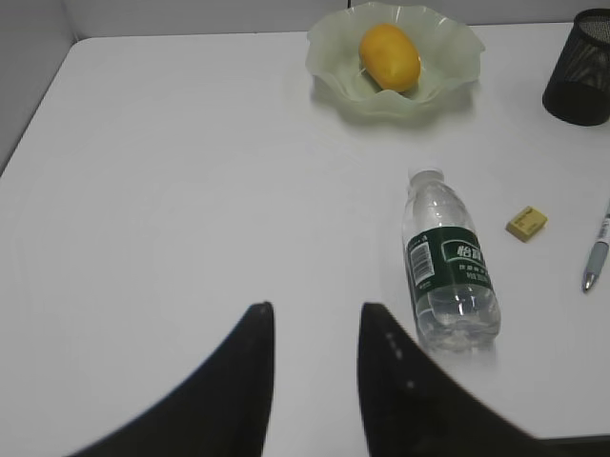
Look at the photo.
Say which is nearer to the lens: the point at (36, 315) or the point at (211, 407). the point at (211, 407)
Say which is nearer to the lens: the point at (458, 61) or the point at (53, 383). the point at (53, 383)
Say which is nearer to the lens: the point at (293, 374) or the point at (372, 131). the point at (293, 374)
Tell me the distance between the camera and the point at (203, 116). 56.4 centimetres
I'm wondering how far the point at (36, 315) is from the point at (372, 131). 38.1 centimetres
What's the 3D distance the point at (458, 61) to the point at (203, 116)? 32.0 centimetres
